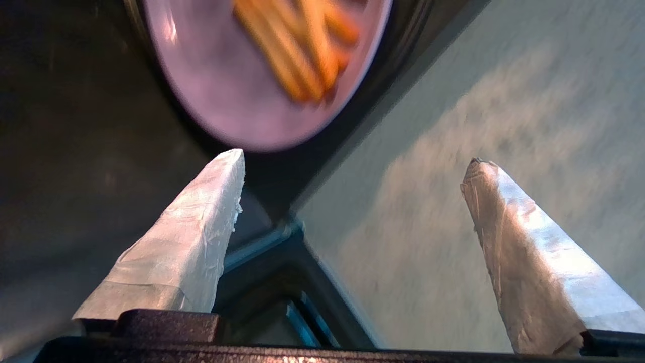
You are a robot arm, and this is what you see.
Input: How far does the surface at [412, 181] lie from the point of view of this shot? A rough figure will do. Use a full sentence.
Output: The image puts the surface at [412, 181] at a depth of 24 cm.
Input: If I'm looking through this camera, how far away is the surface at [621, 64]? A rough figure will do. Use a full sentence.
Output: The surface at [621, 64] lies at roughly 16 cm from the camera.
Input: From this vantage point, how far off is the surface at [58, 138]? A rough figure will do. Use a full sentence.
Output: The surface at [58, 138] has a depth from the camera of 25 cm.
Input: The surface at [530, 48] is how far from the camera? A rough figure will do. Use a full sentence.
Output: The range from the camera to the surface at [530, 48] is 18 cm.
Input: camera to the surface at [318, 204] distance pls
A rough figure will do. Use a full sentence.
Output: From where the picture was taken, the surface at [318, 204] is about 30 cm away.
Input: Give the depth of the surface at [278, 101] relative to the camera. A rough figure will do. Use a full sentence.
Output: The range from the camera to the surface at [278, 101] is 22 cm.
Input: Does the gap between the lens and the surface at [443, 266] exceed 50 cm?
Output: nope
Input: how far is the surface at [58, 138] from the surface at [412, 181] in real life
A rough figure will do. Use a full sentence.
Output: From the surface at [412, 181] to the surface at [58, 138] it is 28 cm.
